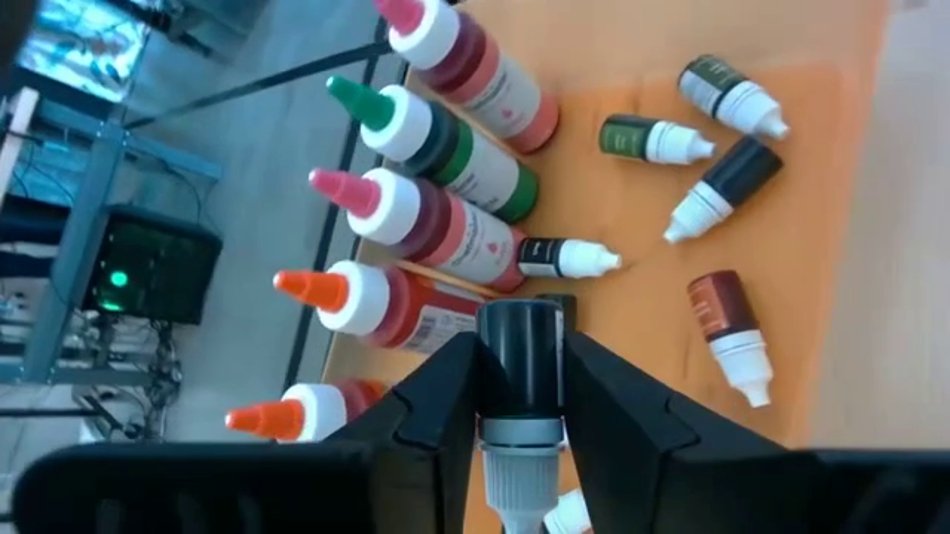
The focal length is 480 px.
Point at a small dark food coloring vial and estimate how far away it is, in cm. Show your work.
Location: (723, 313)
Edges: (708, 275), (760, 405)
Span in pixels = √((760 - 708)² + (405 - 275)²) = 140 px
Actual span ≈ 4.8 cm
Depth = focal length · actual span / span in pixels = 480 · 4.8 / 140 = 16.5 cm
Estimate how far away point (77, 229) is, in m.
2.078
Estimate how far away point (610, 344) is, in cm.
20.9
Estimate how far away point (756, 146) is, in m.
0.177
